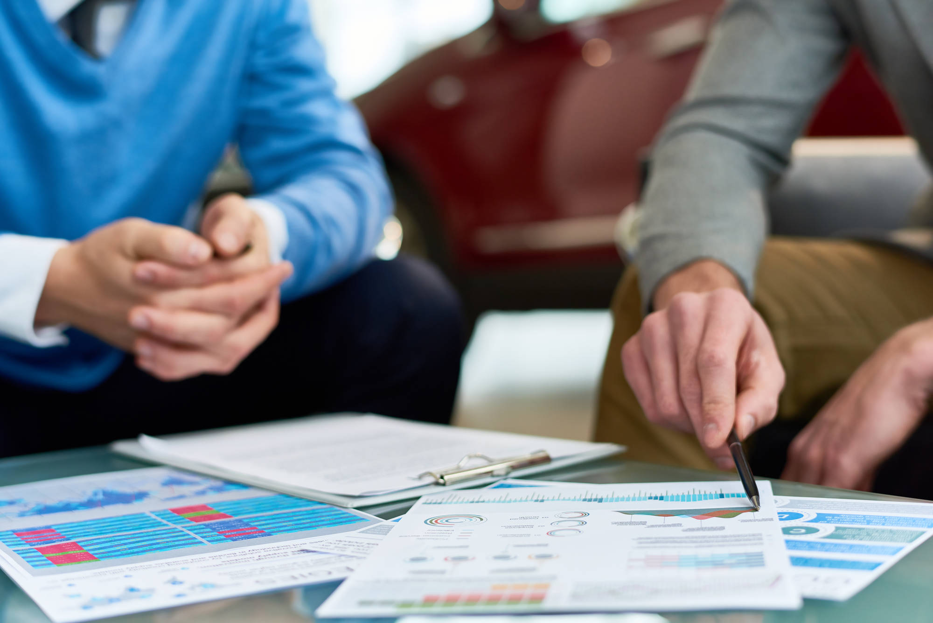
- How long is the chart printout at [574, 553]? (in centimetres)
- Approx. 28 centimeters.
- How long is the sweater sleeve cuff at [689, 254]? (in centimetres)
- Approx. 11 centimeters.
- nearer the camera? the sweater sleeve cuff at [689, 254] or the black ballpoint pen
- The black ballpoint pen.
